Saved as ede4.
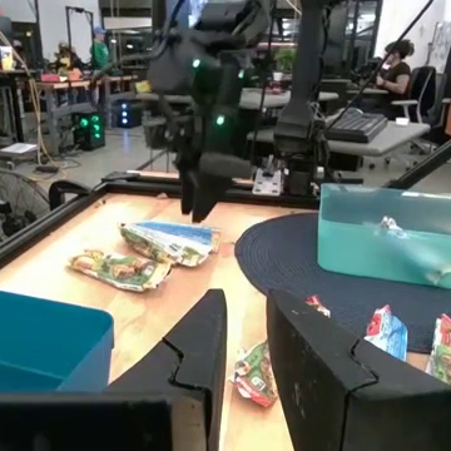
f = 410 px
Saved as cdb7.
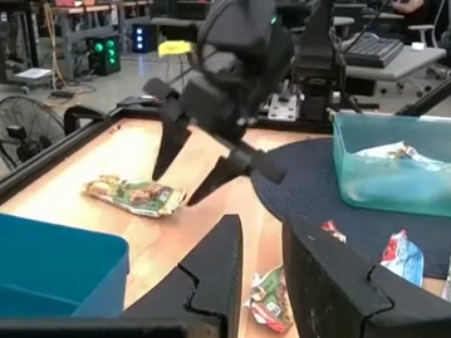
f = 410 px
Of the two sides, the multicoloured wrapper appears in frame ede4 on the left.
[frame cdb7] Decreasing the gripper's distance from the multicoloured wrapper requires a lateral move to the left.
